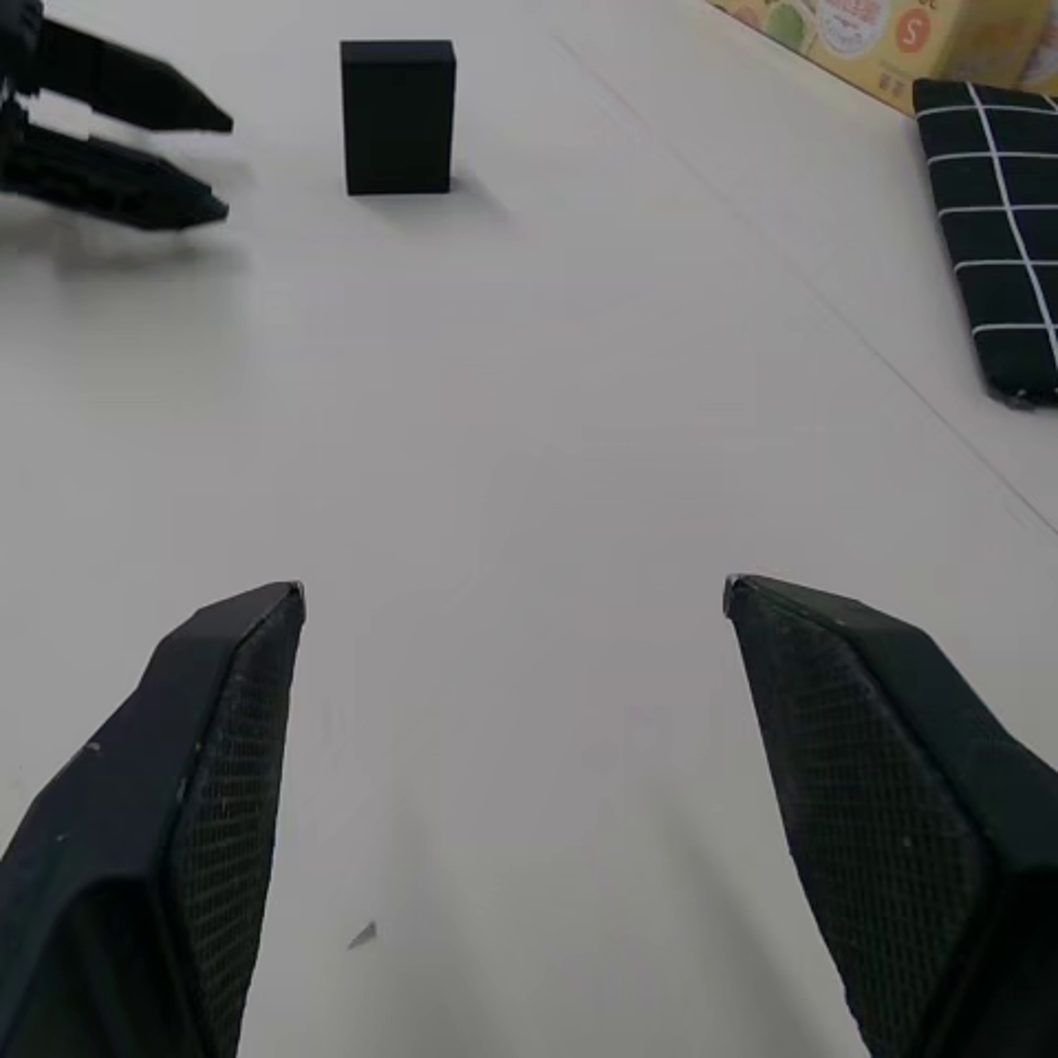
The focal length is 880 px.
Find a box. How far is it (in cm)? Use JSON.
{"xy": [400, 117], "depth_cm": 35.8}
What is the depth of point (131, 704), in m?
0.070
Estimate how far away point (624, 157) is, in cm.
43.4
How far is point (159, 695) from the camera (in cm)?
7.1
